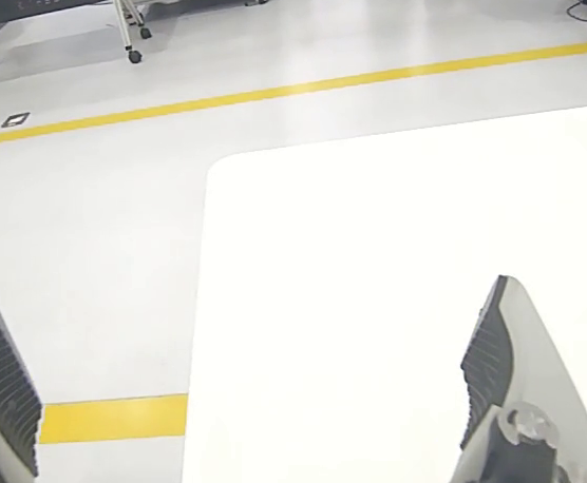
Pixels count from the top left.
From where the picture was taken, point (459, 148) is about 48cm away.
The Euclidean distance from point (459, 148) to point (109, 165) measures 176cm.
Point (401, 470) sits 28cm from the camera.
